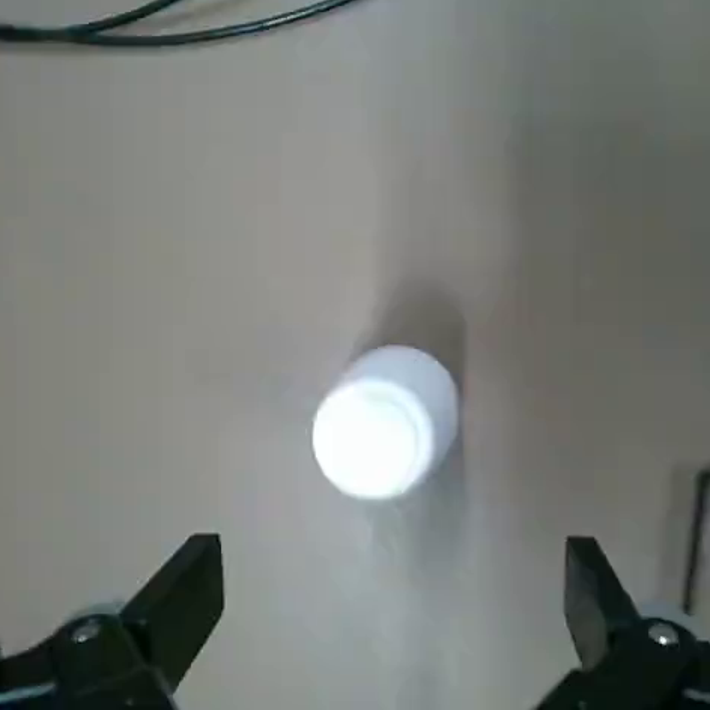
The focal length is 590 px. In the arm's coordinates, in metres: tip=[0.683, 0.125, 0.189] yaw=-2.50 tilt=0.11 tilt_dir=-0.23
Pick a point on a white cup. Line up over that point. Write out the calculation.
White cup: at (384, 418)
Spot straight below the gripper: (431, 460)
Error right in the picture ~ -0.021 m
Error up in the picture ~ 0.019 m
Picture right, in the arm's axes = (cos(yaw), sin(yaw)) = (cos(-2.50), sin(-2.50)) = (-0.801, -0.598)
Picture up, in the arm's axes = (-sin(yaw), cos(yaw)) = (0.598, -0.801)
Move = error right * picture right + error up * picture up = -0.021 * (-0.801, -0.598) + 0.019 * (0.598, -0.801) = (0.028, -0.003) m
New position = tip + move = (0.683, 0.125) + (0.028, -0.003) = (0.711, 0.122) m
Distance to move = sqrt(0.028**2 + (-0.003)**2) = 0.028 m
Already lined up (within 0.02 m)? 0.028 >= 0.02, so no
